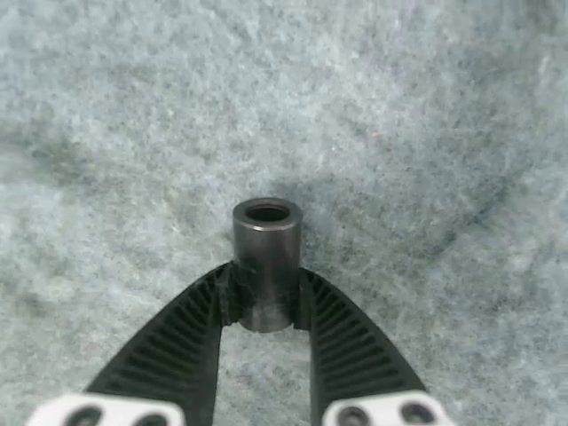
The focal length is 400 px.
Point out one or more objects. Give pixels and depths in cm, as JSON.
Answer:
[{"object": "dark sleeve", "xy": [265, 248], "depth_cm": 10.5}]

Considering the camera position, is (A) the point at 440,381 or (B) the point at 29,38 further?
(A) the point at 440,381

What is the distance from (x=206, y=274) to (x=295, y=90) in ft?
0.200

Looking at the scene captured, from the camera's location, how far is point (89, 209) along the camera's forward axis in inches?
4.81

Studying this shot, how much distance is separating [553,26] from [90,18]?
13.9 cm

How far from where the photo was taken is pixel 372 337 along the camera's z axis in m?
0.094

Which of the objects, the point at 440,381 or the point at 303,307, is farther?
the point at 440,381

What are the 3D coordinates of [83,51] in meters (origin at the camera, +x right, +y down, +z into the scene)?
(-0.060, -0.047, 0.116)

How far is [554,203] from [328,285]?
3.17 inches

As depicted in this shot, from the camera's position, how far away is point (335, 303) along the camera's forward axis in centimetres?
10.6

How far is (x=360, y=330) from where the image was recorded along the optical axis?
0.318 feet

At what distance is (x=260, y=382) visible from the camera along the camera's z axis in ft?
0.442

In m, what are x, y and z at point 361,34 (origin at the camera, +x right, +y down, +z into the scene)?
(0.021, -0.054, 0.120)

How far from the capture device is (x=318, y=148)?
0.406 feet

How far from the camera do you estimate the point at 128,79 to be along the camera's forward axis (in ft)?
0.386

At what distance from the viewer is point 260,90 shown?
120 millimetres

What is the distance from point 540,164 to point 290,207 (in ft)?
0.273
